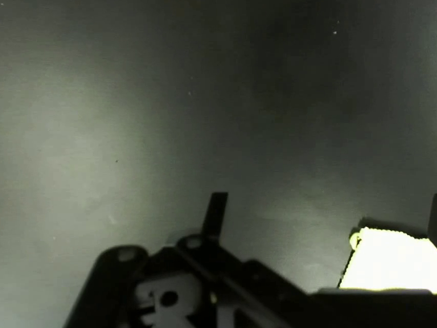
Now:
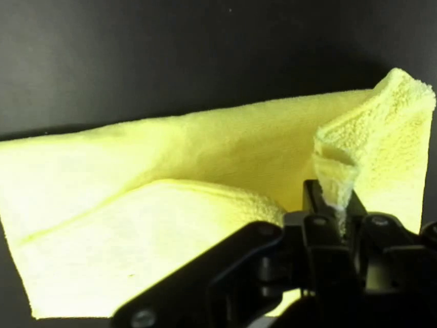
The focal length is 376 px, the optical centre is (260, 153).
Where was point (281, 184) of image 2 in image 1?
out of view
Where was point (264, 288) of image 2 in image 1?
on the gripper
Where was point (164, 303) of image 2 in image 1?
on the gripper
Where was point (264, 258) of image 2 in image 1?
on the gripper
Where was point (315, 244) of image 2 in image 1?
on the gripper
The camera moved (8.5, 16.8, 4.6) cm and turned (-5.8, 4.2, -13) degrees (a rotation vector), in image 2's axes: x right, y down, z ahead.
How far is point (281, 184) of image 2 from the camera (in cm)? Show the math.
Same point in image 1: out of view, so can't triangulate
Depth by eye ≈ 25.1 cm
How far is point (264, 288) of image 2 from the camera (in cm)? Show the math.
Same point in image 1: it moves with the camera, so can't triangulate
Depth by eye ≈ 12.2 cm
